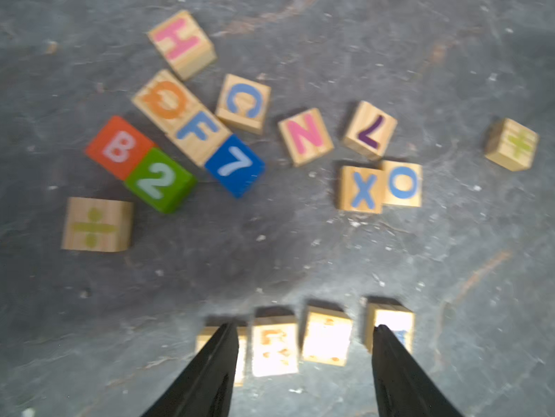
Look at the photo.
Operator: distance from fingertips to the cube at x=368, y=135?
Robot: Roughly 5.3 inches
Operator: Along the tool's pointing axis, how far past the tip is the block at x=99, y=220?
Robot: Roughly 2.5 inches
Operator: Which side of the fingers is the block at x=99, y=220 on, and how far over?
Robot: Left: 4.9 inches
